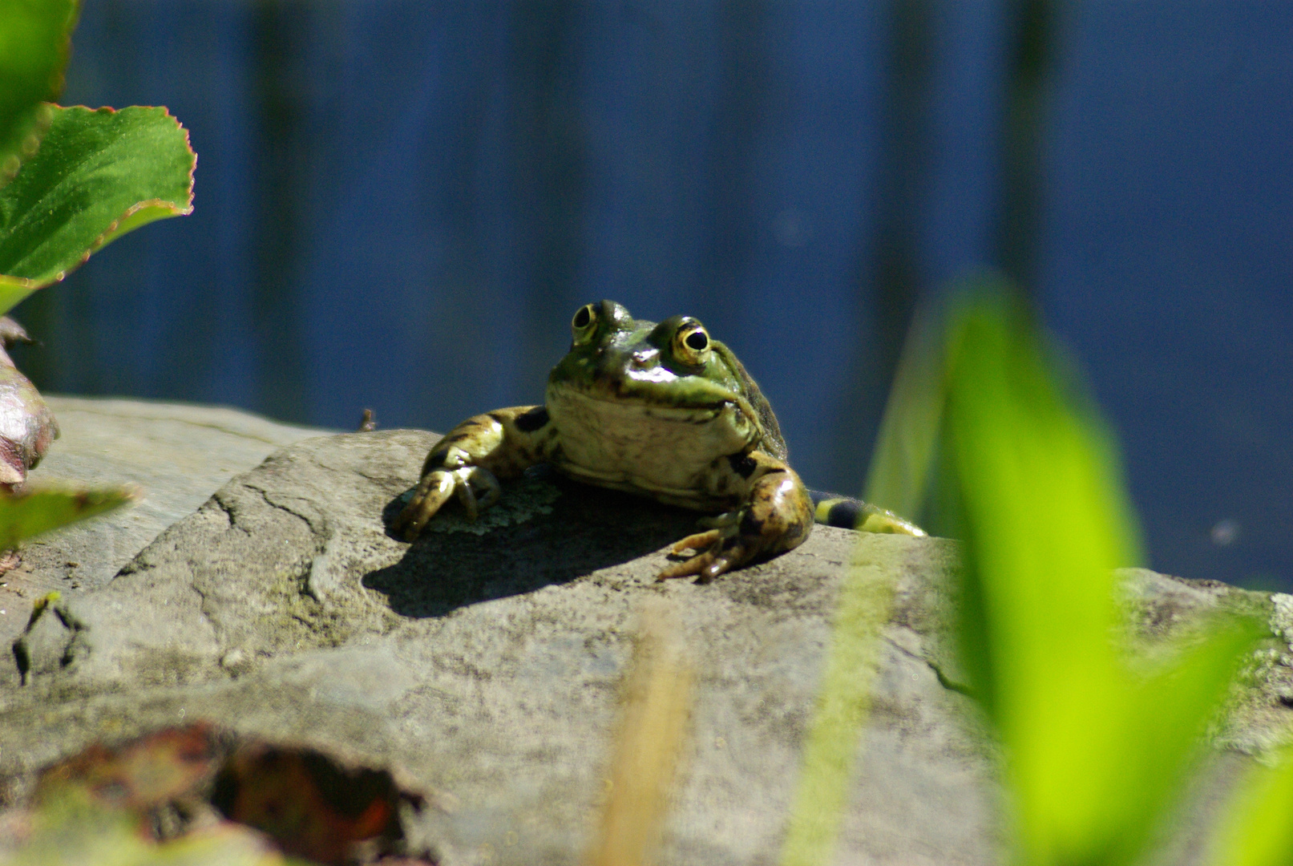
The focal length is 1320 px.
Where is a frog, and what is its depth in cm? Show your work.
Position in the image: (648, 443)
Edge pixels: (454, 428), (923, 532)
Size in the image = √((923 − 454)² + (532 − 428)²) = 480 px
Actual size ≈ 8.0 cm
Distance = focal length × actual size / size in the image = 1320 × 8.0 / 480 = 22.0 cm
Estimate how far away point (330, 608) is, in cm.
18.7
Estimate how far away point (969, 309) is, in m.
0.08
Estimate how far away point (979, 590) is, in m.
0.08
